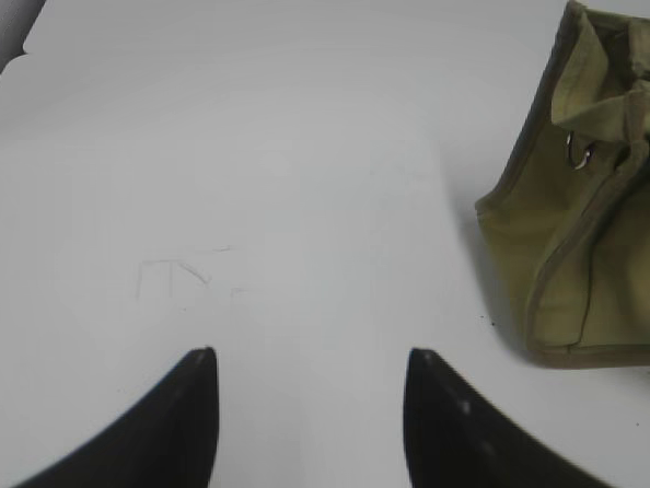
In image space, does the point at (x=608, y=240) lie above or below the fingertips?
above

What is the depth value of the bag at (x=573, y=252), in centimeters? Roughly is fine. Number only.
23

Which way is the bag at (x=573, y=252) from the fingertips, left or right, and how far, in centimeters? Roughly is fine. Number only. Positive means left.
-11

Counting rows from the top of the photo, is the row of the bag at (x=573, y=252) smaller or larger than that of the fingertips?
smaller

